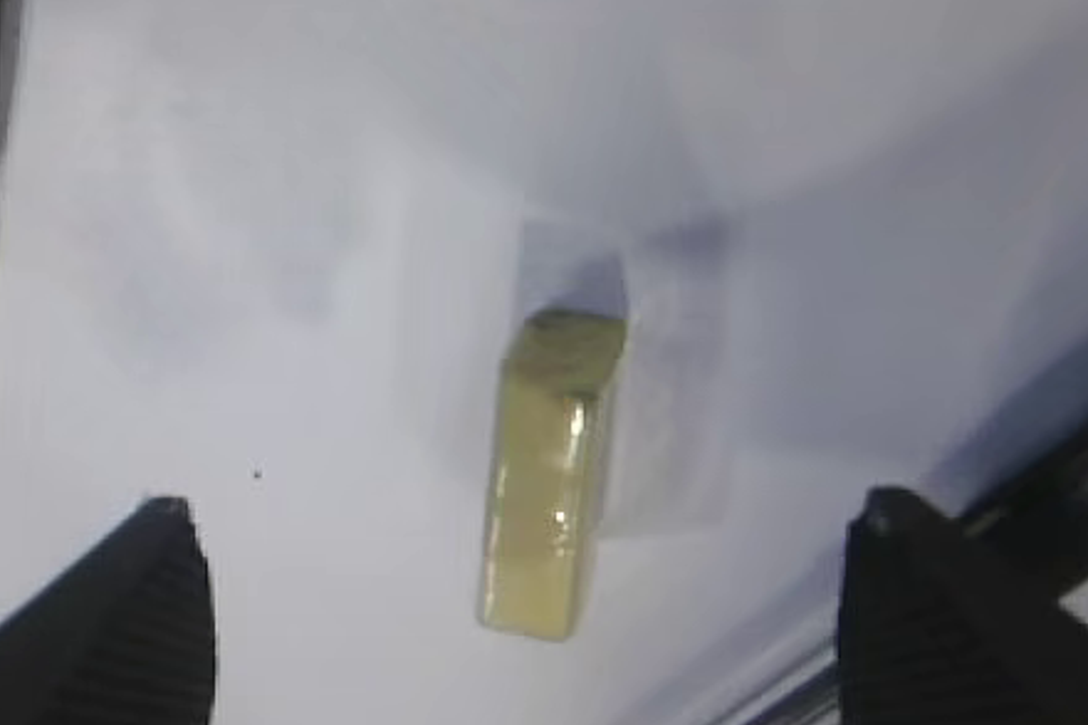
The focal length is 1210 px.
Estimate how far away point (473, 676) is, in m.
0.172
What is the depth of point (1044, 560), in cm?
13.7
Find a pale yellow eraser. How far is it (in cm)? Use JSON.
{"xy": [555, 394], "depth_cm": 13.1}
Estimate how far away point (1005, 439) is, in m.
0.141
